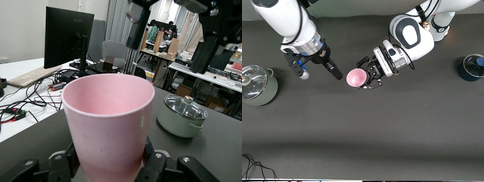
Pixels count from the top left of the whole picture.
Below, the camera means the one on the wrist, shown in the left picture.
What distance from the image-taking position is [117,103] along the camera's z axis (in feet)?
0.466

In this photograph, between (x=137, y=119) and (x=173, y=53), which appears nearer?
(x=137, y=119)

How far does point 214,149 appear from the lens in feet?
2.476

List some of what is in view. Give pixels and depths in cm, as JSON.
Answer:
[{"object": "pot", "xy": [181, 119], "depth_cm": 71.5}, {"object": "cup", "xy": [109, 121], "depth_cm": 8.2}]

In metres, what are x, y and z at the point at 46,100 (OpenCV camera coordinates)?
(-0.421, 0.042, 0.809)

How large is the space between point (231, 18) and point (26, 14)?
2.553 m

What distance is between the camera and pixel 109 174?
0.108 m

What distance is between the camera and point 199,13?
0.770ft

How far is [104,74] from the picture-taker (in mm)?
132

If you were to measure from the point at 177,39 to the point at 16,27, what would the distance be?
2.435m

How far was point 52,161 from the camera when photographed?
0.361ft

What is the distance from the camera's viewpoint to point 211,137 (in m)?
0.841

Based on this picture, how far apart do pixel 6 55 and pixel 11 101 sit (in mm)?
1722

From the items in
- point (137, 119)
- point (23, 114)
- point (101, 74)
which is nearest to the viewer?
point (137, 119)

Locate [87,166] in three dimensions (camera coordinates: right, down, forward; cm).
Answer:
(-2.7, 5.7, 11.2)

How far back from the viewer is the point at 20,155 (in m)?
0.504

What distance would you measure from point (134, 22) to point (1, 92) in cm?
82.8

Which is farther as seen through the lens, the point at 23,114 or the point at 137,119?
the point at 23,114
